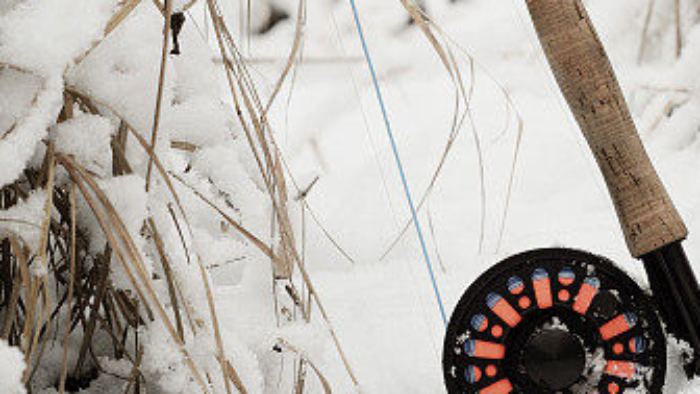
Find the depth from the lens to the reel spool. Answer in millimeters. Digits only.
751
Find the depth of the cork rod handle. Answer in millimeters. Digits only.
768
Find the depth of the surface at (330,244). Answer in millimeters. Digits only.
982
